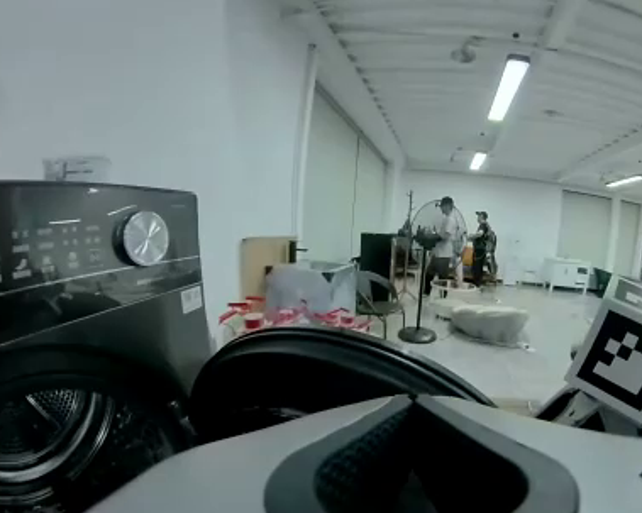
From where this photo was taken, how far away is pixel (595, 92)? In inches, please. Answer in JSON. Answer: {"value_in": 53.9}
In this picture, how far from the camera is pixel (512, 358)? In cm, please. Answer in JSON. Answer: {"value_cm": 167.2}
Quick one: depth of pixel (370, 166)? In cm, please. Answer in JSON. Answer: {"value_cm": 413.2}
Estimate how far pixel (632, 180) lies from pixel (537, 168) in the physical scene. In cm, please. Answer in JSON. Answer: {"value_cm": 183.7}
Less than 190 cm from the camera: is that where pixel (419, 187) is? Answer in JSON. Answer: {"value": false}
